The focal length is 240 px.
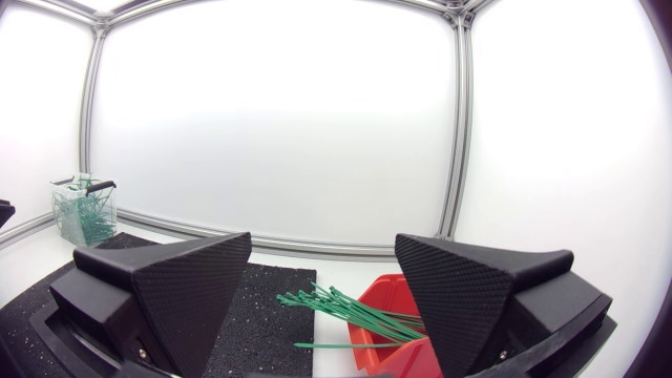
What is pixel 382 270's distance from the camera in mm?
581

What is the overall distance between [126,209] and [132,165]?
16.8 centimetres

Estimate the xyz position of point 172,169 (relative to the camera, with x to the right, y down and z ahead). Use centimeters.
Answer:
(-47.1, -2.3, 62.5)

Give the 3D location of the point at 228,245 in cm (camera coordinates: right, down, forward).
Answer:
(-3.6, 2.5, 8.1)

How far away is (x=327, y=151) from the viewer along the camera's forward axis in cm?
62.4

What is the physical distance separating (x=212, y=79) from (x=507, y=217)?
823 mm

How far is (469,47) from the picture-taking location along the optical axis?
526mm

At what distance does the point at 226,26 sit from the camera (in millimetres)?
558

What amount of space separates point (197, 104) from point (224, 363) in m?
0.636

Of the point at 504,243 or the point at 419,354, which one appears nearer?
the point at 419,354

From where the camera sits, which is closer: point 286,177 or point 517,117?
point 517,117

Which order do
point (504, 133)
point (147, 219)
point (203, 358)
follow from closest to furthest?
point (203, 358) < point (504, 133) < point (147, 219)

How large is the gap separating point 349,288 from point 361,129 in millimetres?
396

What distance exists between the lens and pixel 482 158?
51.2 centimetres

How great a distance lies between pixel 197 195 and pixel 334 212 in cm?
40.7

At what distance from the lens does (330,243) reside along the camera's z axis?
648 mm

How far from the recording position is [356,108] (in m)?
0.607

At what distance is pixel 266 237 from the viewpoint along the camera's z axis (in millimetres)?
634

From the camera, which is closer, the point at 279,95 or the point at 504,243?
the point at 504,243

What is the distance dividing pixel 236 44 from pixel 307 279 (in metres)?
0.644

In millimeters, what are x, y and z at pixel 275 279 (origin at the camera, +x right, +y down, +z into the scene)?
(-109, 222, 476)

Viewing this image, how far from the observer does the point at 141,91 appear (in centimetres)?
58.0

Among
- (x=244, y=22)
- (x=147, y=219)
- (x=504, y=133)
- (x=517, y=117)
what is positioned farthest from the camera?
(x=147, y=219)
